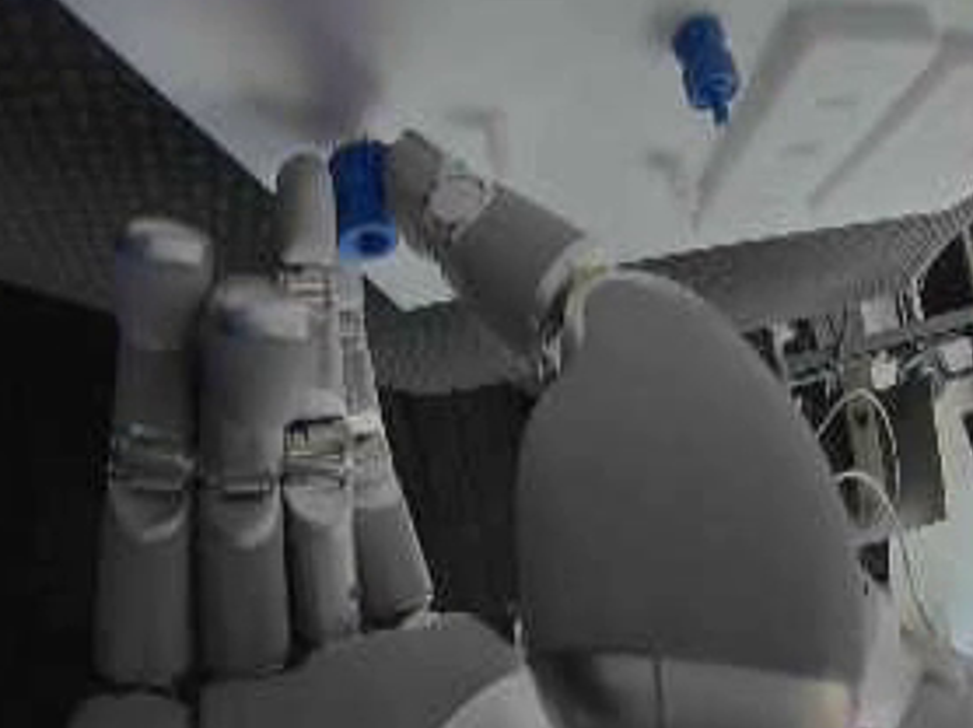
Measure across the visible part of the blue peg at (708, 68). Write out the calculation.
Actual span ≈ 2.3 cm
Endpoints: (692, 16), (725, 123)
Span in pixels = √((725 − 692)² + (123 − 16)²) = 112 px
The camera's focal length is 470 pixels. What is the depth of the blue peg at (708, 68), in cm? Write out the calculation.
Depth = focal length × actual span ÷ span in pixels = 470 × 2.3 ÷ 112 = 9.7 cm
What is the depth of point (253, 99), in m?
0.11
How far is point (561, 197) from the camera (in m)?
0.18
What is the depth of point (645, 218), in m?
0.21
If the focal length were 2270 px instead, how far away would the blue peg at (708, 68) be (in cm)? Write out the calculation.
Depth = focal length × actual span ÷ span in pixels = 2270 × 2.3 ÷ 112 = 46.6 cm
